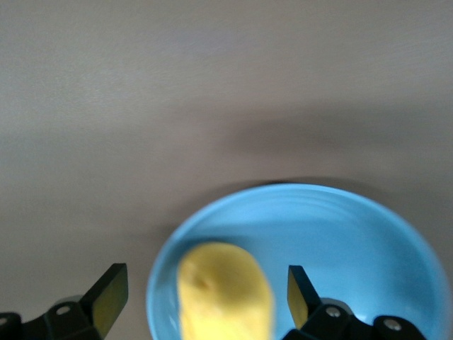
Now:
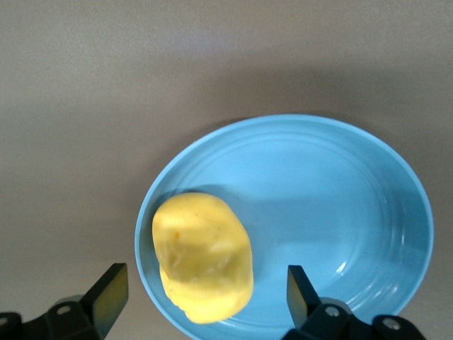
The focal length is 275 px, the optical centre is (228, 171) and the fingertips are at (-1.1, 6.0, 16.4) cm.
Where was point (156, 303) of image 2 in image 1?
out of view
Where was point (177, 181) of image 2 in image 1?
[199, 233]
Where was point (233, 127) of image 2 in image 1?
[250, 193]
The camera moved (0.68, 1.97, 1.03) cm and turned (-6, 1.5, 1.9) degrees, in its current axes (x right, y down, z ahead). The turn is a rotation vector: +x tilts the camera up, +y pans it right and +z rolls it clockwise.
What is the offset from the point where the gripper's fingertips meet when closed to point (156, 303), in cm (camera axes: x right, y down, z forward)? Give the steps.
Match in image 1: out of view, so can't triangulate
Depth by eye ≈ 20.2 cm
Right of the camera = (x − centre x) × depth ÷ focal length = (156 − 228) × 20.2 ÷ 275 = -5.3 cm
Down from the camera = (y − centre y) × depth ÷ focal length = (303 − 171) × 20.2 ÷ 275 = 9.7 cm
From the fingertips = (right, down, depth) − fingertips = (-5.3, 9.7, 20.2) − (-1.1, 6.0, 16.4) = (-4.2, 3.7, 3.8) cm
Is that point where the fingertips would close? no
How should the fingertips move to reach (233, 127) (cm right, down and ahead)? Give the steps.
Match in image 1: (250, 193)
Lens distortion: small
Corrected for the turn = (250, 193) rotated by (6, -1.5, -1.9) degrees = (243, 164)
Shift in y = 164 − 127 = 37 px
Pixels from centre = 164 − 171 = -7 px
Depth = (focal length × move down − pixels from centre × move ahead) ÷ shift = (275 × 1.97 − (-7) × 1.03) ÷ 37 = (541.75 − (-7.21)) ÷ 37 = 548.96 ÷ 37 = 14.8 cm
Right of the camera = (x − centre x) × depth ÷ focal length = (233 − 228) × 14.8 ÷ 275 = 0.3 cm
Down from the camera = (y − centre y) × depth ÷ focal length = (127 − 171) × 14.8 ÷ 275 = -2.4 cm
From the fingertips = (right, down, depth) − fingertips = (0.3, -2.4, 14.8) − (-1.1, 6.0, 16.4) = (1.4, -8.4, -1.6) cm
Is that point where the fingertips would close? no
